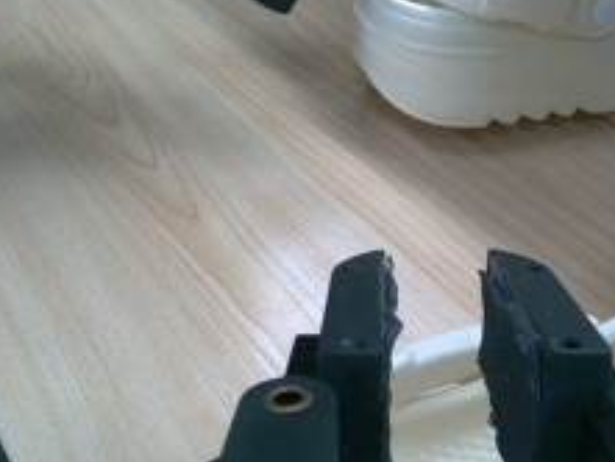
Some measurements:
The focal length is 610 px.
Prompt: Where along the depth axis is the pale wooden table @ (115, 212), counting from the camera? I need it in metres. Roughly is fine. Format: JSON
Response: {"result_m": 0.28}

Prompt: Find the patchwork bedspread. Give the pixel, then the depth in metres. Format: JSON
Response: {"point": null, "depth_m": null}

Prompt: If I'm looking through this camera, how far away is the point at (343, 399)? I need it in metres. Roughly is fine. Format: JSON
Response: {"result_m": 0.08}

